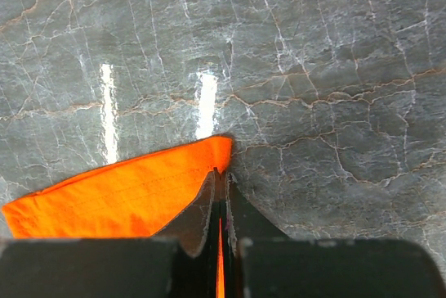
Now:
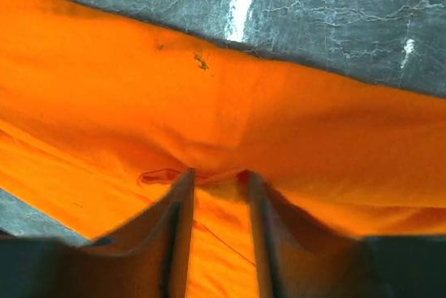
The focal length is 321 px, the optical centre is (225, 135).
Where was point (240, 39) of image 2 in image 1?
out of view
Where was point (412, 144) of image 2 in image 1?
out of view
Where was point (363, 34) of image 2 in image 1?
out of view
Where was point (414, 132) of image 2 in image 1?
out of view
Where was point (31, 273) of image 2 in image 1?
on the gripper
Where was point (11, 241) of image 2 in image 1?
on the gripper
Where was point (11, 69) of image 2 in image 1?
out of view
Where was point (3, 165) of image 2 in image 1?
out of view
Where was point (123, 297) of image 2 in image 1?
on the gripper
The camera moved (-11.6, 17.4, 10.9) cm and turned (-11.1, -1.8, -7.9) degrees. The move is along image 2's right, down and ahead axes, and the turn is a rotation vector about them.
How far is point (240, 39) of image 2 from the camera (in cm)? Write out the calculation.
In image 1: out of view, so can't triangulate
Depth ≈ 16.3 cm
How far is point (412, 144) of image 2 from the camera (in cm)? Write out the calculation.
In image 1: out of view, so can't triangulate
Depth ≈ 13.6 cm
